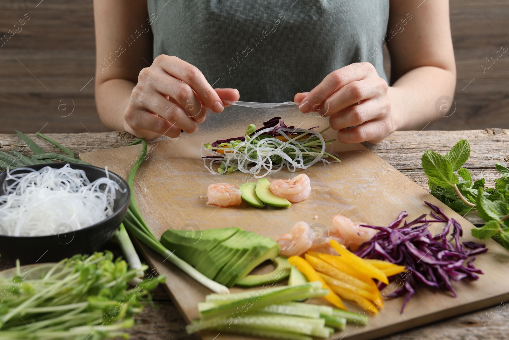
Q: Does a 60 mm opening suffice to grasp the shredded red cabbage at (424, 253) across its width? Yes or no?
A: No
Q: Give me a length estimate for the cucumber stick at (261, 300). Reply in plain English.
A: 107 mm end to end.
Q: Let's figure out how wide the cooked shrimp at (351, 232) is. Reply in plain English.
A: roughly 24 mm
